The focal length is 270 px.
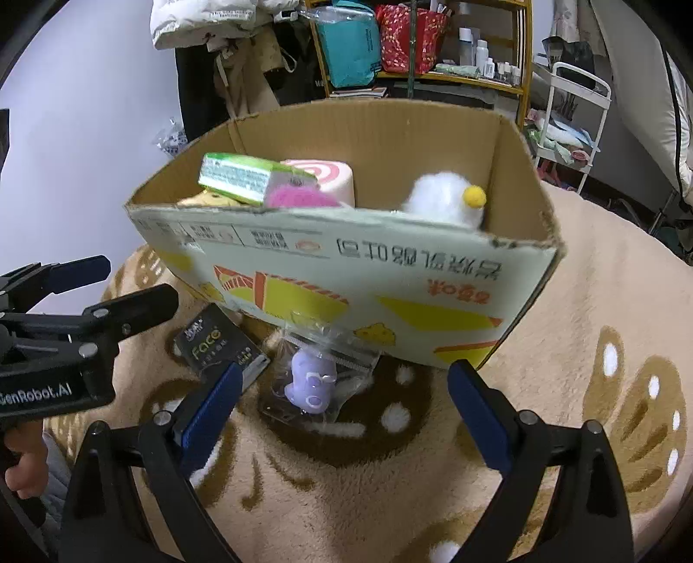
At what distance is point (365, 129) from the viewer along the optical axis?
0.609 feet

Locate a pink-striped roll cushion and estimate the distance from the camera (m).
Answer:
(334, 176), 0.204 m

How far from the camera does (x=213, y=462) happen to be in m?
0.146

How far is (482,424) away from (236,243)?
0.403 feet

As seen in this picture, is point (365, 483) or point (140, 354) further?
point (140, 354)

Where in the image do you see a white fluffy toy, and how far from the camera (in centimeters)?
(446, 197), 17.1 centimeters

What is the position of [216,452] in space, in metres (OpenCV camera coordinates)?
(-0.094, 0.121, 0.151)

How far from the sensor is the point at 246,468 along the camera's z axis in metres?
0.143

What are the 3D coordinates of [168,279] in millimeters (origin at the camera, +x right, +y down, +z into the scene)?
(-203, -10, 259)

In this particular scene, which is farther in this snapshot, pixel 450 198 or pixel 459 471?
pixel 450 198

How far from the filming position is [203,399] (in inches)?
2.93

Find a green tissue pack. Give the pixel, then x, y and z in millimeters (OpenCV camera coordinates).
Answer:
[236, 176], at (-71, -72, 153)

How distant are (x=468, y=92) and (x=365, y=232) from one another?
94.7cm

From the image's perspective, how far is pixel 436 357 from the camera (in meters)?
0.143

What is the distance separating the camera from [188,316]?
213 mm

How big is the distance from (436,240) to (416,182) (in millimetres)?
135

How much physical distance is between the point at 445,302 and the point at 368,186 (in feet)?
0.540

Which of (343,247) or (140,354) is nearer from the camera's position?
(343,247)

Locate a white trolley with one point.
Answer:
(572, 121)

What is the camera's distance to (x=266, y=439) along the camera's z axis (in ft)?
0.505

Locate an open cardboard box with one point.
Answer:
(347, 269)

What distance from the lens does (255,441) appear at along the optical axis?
15.4 centimetres

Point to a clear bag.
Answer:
(312, 377)
